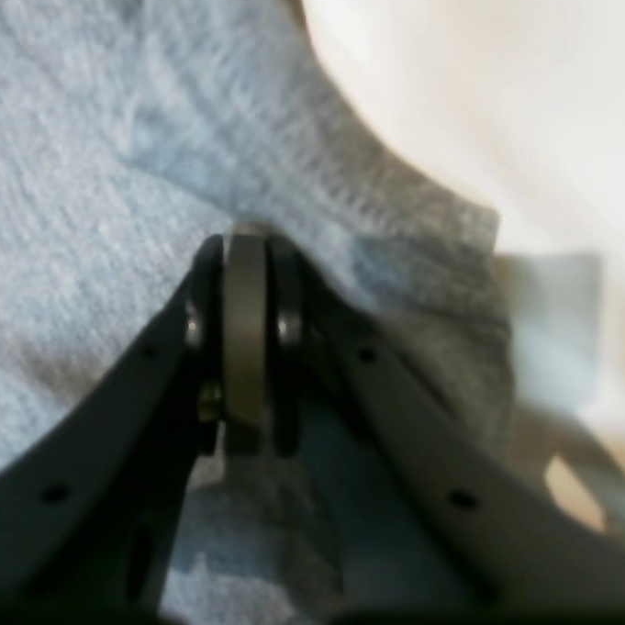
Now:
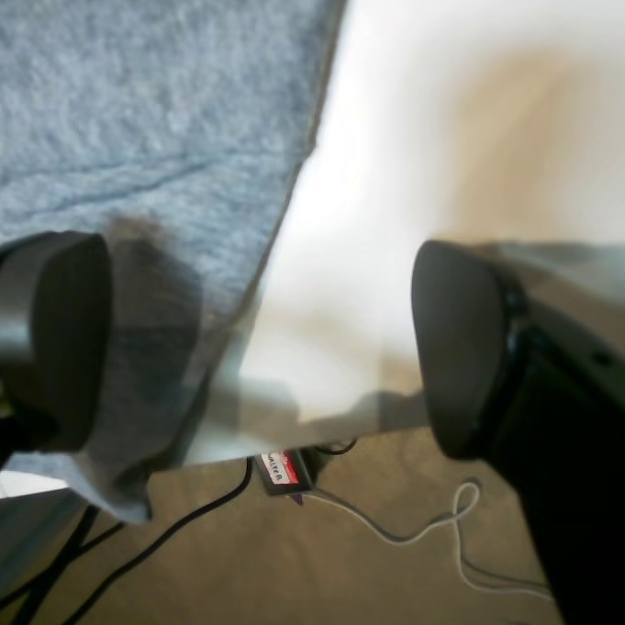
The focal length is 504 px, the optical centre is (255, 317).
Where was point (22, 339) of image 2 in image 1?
moved
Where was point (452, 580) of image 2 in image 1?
out of view
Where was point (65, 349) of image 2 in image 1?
on the gripper
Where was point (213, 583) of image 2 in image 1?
out of view
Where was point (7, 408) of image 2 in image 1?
on the gripper
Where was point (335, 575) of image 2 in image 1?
out of view
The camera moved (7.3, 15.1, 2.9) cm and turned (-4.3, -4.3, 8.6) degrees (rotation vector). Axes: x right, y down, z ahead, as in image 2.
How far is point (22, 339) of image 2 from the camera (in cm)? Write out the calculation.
Same point in image 1: it moved, so can't triangulate
Depth ≈ 7.2 cm
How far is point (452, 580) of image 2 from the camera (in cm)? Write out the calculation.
Same point in image 1: out of view, so can't triangulate
Depth ≈ 95.0 cm
